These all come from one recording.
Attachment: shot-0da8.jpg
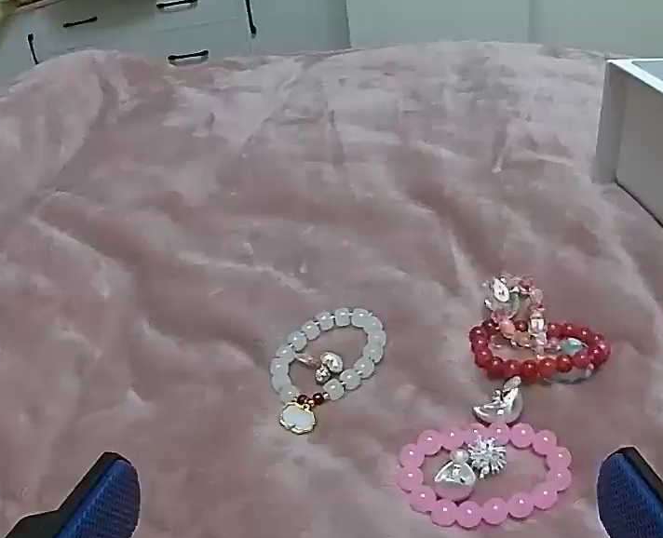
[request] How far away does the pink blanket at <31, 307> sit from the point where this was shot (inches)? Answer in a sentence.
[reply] From the look of it, the pink blanket at <31, 307> is 13.6 inches from the camera.
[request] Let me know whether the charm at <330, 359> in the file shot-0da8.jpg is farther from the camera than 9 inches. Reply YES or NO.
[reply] YES.
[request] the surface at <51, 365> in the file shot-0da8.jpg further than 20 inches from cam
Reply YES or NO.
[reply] NO.
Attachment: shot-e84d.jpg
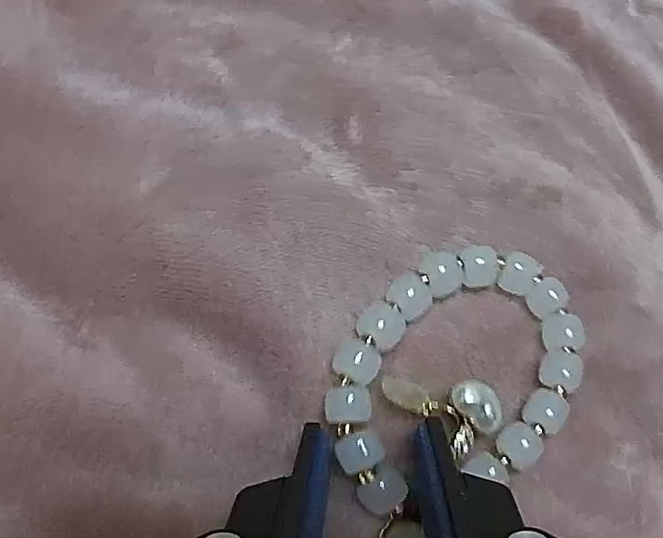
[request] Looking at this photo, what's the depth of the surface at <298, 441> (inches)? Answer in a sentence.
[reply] Relative to the camera, the surface at <298, 441> sits at a depth of 4.3 inches.
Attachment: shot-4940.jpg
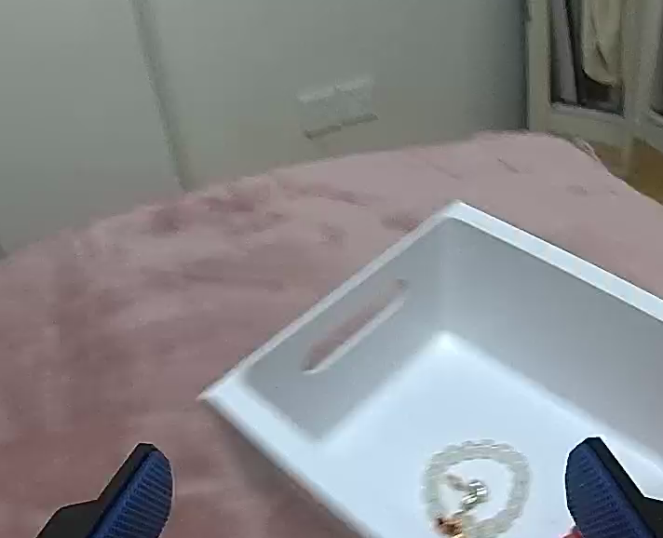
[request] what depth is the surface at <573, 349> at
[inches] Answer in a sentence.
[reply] The camera sees the surface at <573, 349> at a depth of 11.7 inches.
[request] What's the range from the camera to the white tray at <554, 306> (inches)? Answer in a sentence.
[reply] From where the picture was taken, the white tray at <554, 306> is about 11.6 inches away.
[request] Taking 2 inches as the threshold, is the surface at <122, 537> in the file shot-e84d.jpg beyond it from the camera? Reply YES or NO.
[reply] YES.
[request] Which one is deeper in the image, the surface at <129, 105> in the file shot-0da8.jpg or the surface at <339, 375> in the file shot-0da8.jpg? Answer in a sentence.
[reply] Given the surface at <339, 375> in the file shot-0da8.jpg and the surface at <129, 105> in the file shot-0da8.jpg, the farther one from the lens is the surface at <129, 105> in the file shot-0da8.jpg.
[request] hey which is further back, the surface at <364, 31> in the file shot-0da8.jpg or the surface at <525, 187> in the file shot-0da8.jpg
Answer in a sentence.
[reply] Of the surface at <364, 31> in the file shot-0da8.jpg and the surface at <525, 187> in the file shot-0da8.jpg, the one with the larger depth is the surface at <364, 31> in the file shot-0da8.jpg.
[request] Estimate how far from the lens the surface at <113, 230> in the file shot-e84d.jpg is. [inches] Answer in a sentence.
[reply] The distance from the camera to the surface at <113, 230> in the file shot-e84d.jpg is 5.0 inches.
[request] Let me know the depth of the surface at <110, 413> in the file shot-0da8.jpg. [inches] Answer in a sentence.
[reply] The distance between the lens and the surface at <110, 413> in the file shot-0da8.jpg is 11.4 inches.
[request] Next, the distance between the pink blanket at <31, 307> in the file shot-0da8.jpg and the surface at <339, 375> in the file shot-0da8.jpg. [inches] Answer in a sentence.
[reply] The estimated distance from the surface at <339, 375> in the file shot-0da8.jpg to the pink blanket at <31, 307> in the file shot-0da8.jpg is 8.3 inches.
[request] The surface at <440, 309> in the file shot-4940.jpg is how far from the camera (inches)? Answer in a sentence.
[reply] The z-distance from the camera to the surface at <440, 309> in the file shot-4940.jpg is 14.3 inches.
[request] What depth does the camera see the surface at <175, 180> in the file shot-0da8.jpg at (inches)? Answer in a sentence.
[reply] Relative to the camera, the surface at <175, 180> in the file shot-0da8.jpg sits at a depth of 17.9 inches.
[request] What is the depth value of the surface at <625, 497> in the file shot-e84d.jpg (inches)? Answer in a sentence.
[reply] The range from the camera to the surface at <625, 497> in the file shot-e84d.jpg is 4.4 inches.
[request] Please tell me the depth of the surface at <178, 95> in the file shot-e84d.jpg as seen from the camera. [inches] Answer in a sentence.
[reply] The z-distance from the camera to the surface at <178, 95> in the file shot-e84d.jpg is 6.0 inches.
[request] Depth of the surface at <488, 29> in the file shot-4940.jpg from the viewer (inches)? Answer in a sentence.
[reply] The depth of the surface at <488, 29> in the file shot-4940.jpg is 49.1 inches.
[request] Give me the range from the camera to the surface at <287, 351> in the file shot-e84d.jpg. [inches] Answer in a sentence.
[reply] The camera sees the surface at <287, 351> in the file shot-e84d.jpg at a depth of 4.7 inches.
